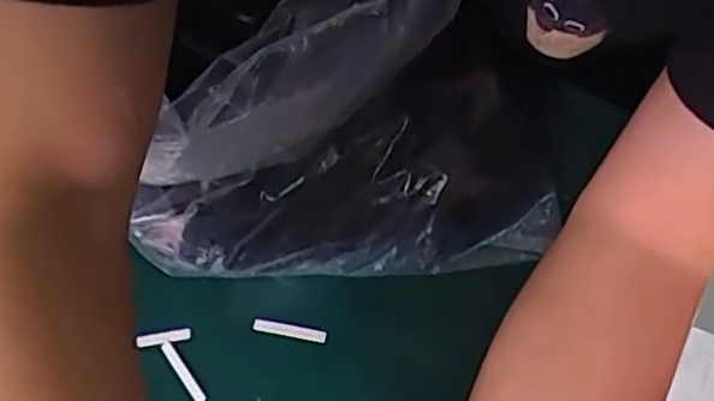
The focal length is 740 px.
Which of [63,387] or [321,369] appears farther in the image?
[321,369]

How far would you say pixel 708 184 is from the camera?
0.307m

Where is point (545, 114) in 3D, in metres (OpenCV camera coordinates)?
(0.109, -0.050, 0.431)

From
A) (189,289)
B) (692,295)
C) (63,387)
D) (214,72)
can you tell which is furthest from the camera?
(189,289)

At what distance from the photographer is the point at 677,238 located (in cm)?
31.6

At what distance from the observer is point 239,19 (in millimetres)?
503

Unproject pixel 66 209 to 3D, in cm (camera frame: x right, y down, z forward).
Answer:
(-10.6, 0.3, 27.0)

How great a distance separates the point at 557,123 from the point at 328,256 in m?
0.154

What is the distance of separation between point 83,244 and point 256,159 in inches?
4.26

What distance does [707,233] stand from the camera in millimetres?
311

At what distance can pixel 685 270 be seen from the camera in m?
0.314

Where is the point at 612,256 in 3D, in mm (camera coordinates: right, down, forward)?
(114, 25, 330)

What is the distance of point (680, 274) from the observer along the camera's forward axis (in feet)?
1.032

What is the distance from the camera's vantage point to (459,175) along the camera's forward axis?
40.3cm

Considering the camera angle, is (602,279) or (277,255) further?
(277,255)

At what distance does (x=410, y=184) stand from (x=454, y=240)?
4.7 centimetres

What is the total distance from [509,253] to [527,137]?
0.068 meters

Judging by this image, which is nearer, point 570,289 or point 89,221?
point 89,221

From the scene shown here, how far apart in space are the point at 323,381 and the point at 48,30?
9.66 inches

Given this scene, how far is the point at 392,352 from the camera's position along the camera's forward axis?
416mm

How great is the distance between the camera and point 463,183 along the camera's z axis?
1.324 ft

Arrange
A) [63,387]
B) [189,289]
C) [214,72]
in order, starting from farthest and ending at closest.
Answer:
[189,289]
[214,72]
[63,387]

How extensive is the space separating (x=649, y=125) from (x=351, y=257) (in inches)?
6.86
